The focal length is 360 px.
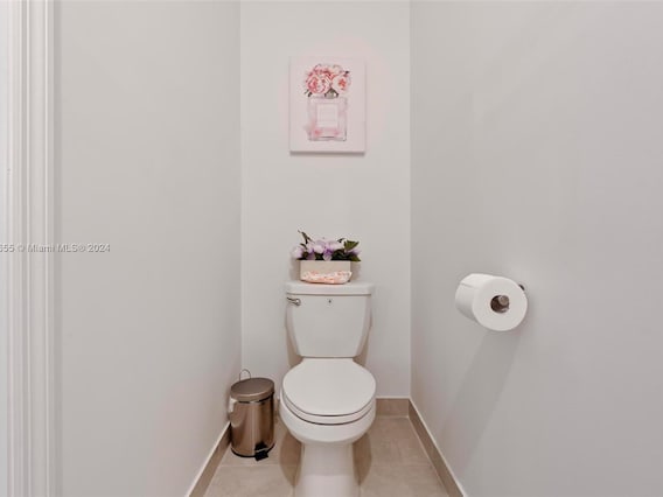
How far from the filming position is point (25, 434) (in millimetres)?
568

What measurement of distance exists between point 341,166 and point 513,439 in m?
1.37

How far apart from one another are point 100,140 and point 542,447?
1.14 meters

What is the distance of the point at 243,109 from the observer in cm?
182

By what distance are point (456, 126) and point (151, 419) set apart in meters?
1.29

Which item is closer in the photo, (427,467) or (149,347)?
(149,347)

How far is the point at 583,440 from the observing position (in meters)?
0.64

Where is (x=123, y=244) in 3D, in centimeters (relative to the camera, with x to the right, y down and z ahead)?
(-48, -1, 82)

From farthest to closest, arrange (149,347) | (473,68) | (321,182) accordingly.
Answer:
(321,182), (473,68), (149,347)

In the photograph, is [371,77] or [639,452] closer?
[639,452]

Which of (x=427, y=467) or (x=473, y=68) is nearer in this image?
(x=473, y=68)

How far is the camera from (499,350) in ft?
3.08

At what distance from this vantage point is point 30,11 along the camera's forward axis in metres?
0.57

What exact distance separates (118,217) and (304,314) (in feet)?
3.04

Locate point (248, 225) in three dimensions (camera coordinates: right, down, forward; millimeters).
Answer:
(-429, -118, 1829)

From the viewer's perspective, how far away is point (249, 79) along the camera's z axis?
5.98 feet

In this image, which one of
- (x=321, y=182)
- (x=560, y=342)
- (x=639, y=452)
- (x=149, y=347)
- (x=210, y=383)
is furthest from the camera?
(x=321, y=182)

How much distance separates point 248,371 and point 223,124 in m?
1.20

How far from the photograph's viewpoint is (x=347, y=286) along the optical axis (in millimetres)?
1592

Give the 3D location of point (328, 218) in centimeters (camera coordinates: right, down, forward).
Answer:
(-2, -15, 183)

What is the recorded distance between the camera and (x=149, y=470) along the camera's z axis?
915mm

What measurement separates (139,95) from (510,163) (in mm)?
943

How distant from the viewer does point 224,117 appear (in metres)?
1.56
